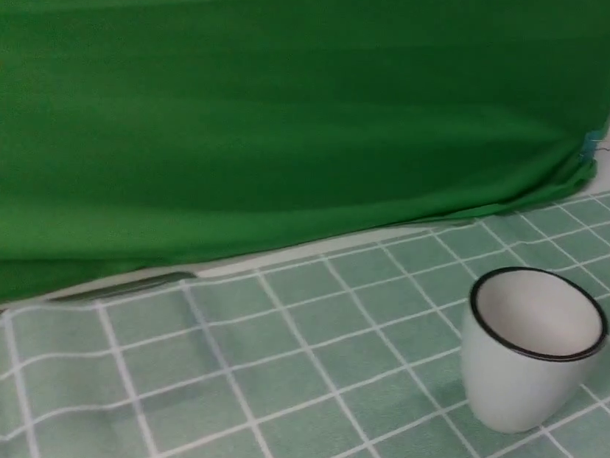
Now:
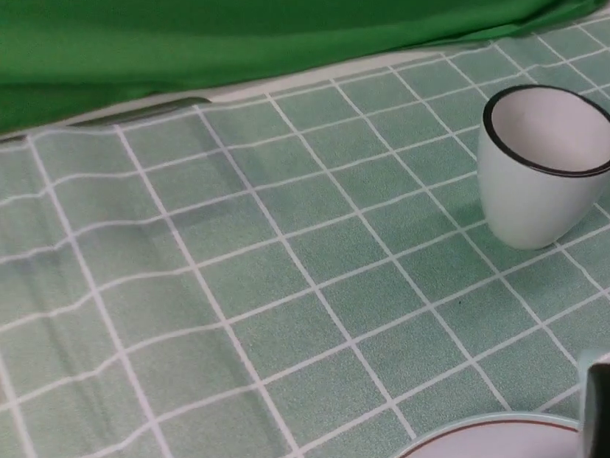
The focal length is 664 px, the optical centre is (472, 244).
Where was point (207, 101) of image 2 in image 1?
[194, 276]
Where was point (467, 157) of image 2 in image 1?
[451, 333]
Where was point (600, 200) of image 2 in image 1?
[585, 380]
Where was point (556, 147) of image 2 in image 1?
[539, 328]
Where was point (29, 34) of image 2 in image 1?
[22, 213]
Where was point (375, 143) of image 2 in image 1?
[359, 318]
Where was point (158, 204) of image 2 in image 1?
[128, 387]
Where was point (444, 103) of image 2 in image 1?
[430, 278]
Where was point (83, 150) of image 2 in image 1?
[60, 327]
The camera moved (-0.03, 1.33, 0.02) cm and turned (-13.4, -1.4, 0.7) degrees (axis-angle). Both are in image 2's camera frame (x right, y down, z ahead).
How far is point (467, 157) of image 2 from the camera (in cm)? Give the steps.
In image 1: (451, 333)
Lens distortion: small
Corrected for the turn = (451, 333) rotated by (13.4, 1.4, -0.7) degrees = (467, 177)
Shift in y = 177 − 157 = 20 px
Pixels from centre = 177 − 244 = -67 px
Depth = (focal length × move down − pixels from centre × move ahead) / shift = (664 × 1.33 − (-67) × 0.02) / 20 = (883.12 − (-1.34)) / 20 = 884.46 / 20 = 44.2 cm
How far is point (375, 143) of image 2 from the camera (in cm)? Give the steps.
In image 1: (359, 318)
Lens distortion: small
Corrected for the turn = (359, 318) rotated by (13.4, 1.4, -0.7) degrees = (376, 163)
Shift in y = 163 − 143 = 20 px
Pixels from centre = 163 − 244 = -81 px
Depth = (focal length × move down − pixels from centre × move ahead) / shift = (664 × 1.33 − (-81) × 0.02) / 20 = (883.12 − (-1.62)) / 20 = 884.74 / 20 = 44.2 cm
